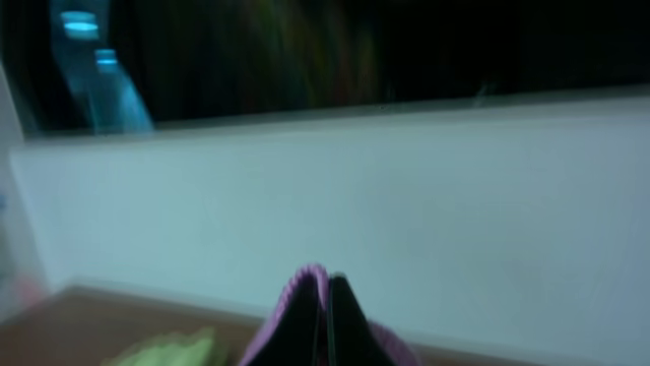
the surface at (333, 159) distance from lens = 56.2 centimeters.
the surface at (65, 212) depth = 83.7 centimeters.
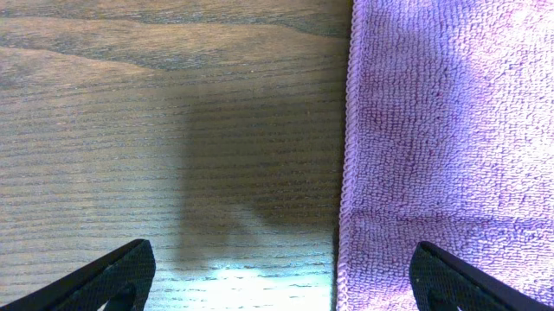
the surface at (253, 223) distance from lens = 11.9 centimeters.
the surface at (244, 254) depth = 12.0 centimeters.
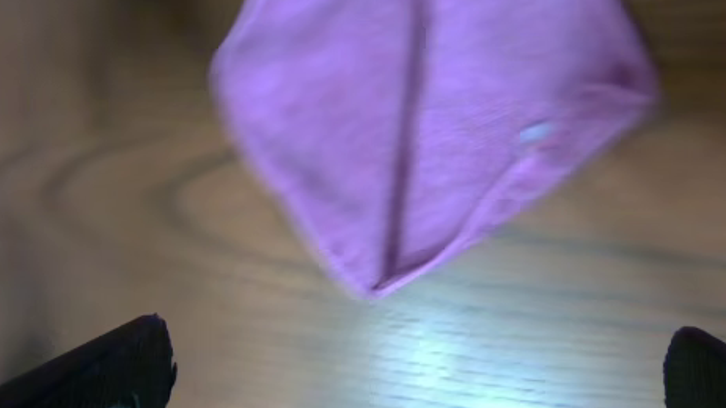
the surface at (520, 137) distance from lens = 21.7 centimeters.
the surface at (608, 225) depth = 20.4 centimeters.
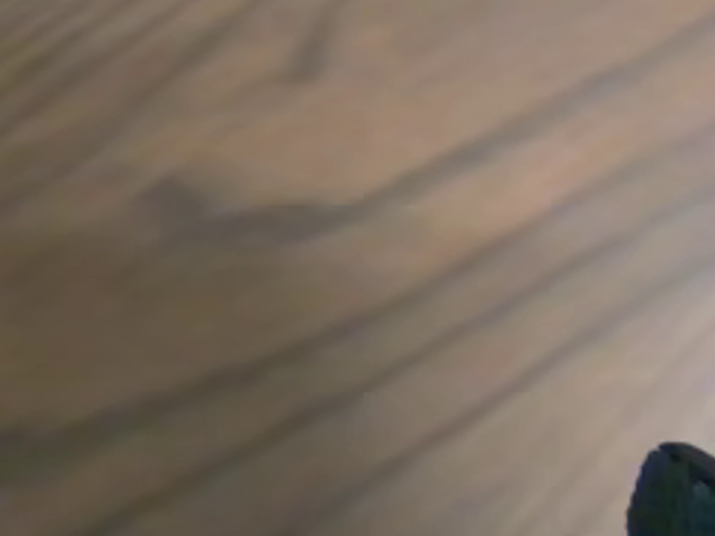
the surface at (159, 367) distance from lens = 20.1 centimeters.
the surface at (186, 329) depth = 20.6 centimeters.
